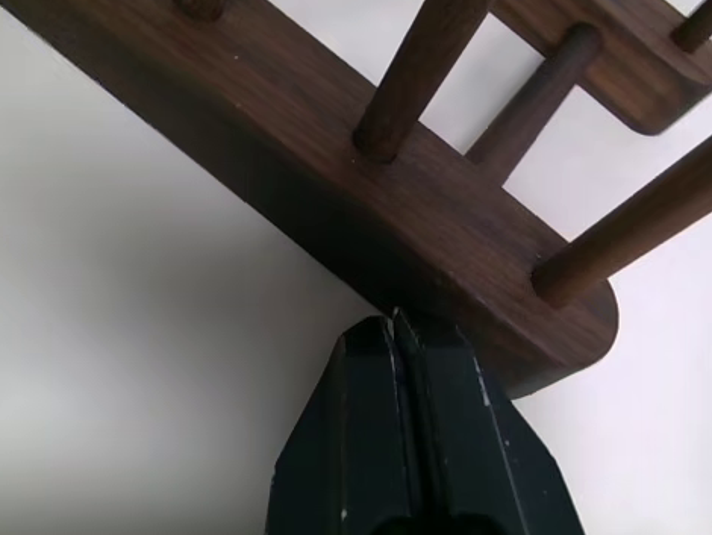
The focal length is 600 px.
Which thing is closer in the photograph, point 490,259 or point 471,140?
point 490,259

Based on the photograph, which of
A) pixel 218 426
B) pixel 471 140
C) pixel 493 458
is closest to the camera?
pixel 493 458

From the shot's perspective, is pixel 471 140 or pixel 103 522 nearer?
pixel 103 522

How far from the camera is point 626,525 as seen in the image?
106 mm

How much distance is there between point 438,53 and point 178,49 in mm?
42

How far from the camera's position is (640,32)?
15.8 centimetres

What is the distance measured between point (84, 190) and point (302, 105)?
4.1cm

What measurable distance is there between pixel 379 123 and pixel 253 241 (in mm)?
33

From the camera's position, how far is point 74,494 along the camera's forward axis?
0.264ft

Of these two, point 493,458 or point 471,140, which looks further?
point 471,140

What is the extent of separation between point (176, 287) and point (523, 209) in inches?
2.37

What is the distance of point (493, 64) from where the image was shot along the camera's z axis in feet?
0.535

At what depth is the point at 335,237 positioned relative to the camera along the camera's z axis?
99 millimetres

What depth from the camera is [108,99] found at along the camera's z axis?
0.112 m

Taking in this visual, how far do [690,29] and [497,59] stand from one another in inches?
1.90

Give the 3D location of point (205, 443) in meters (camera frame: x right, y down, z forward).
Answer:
(-0.023, 0.027, 0.090)

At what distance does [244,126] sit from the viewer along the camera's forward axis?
94 mm

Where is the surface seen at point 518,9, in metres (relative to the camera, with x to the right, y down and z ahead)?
(0.045, -0.071, 0.168)

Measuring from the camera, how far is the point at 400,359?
8.1 cm

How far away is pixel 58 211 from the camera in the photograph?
99 mm

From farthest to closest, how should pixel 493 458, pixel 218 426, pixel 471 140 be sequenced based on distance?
pixel 471 140
pixel 218 426
pixel 493 458

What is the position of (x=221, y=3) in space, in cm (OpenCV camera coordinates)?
(-2.2, -4.2, 9.7)

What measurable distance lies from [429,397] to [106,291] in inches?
2.26
